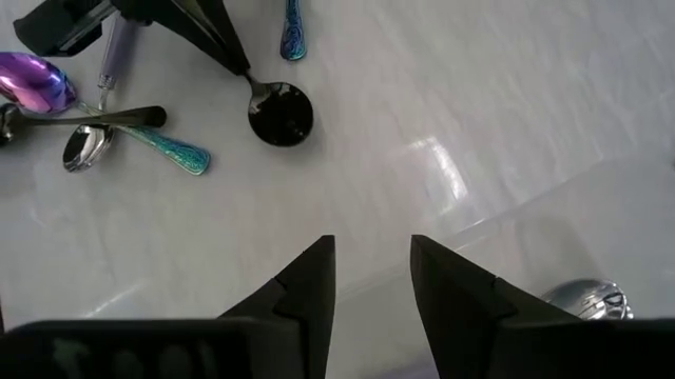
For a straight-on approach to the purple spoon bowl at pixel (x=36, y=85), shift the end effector 25.2 cm left and 3.9 cm up.
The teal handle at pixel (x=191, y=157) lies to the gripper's left.
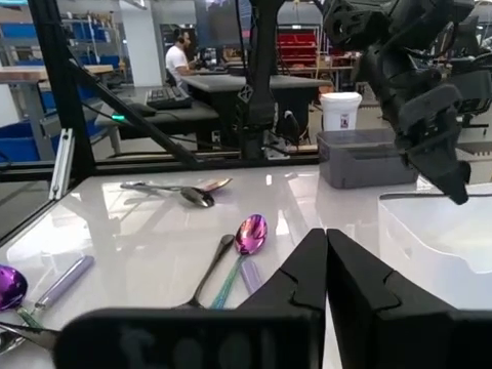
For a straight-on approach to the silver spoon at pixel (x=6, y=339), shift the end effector 26.7 cm left and 17.6 cm down.
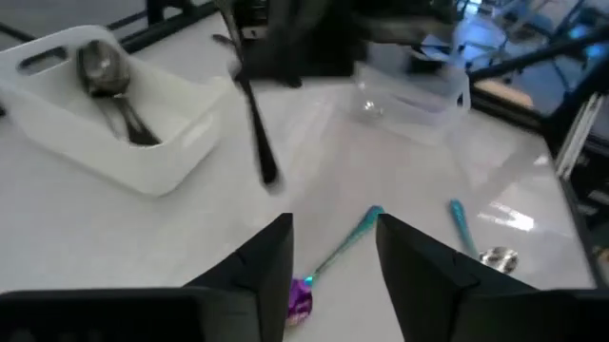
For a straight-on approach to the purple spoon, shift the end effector 1.6 cm left and 15.3 cm down.
